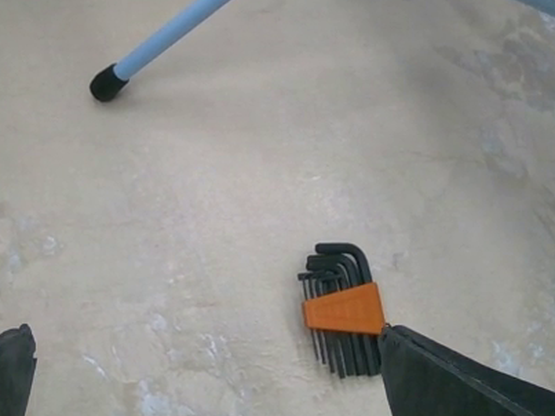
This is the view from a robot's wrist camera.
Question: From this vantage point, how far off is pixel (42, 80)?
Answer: It's 42.7 centimetres away.

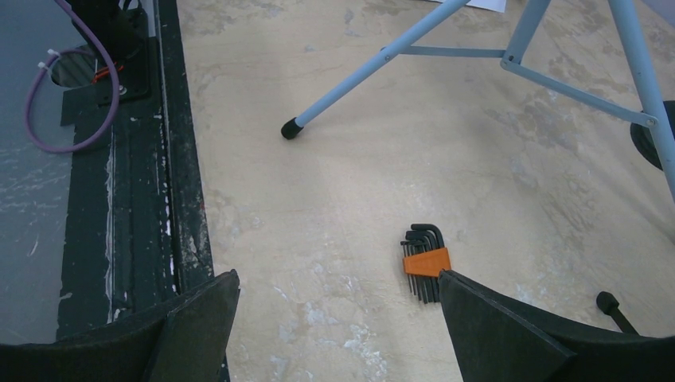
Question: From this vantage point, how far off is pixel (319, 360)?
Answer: It's 31.3 centimetres away.

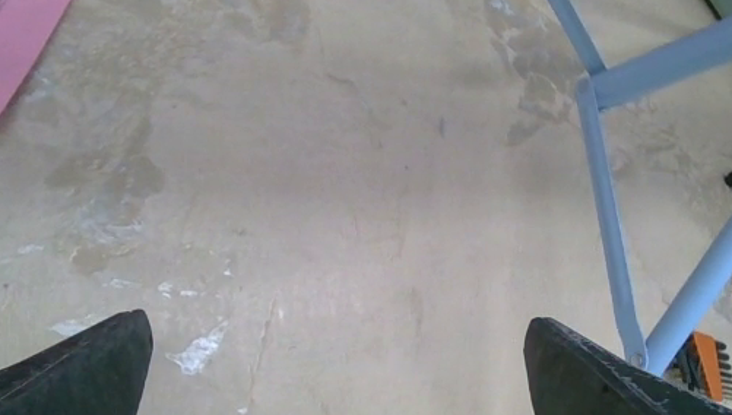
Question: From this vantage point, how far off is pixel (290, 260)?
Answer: It's 31.5 centimetres away.

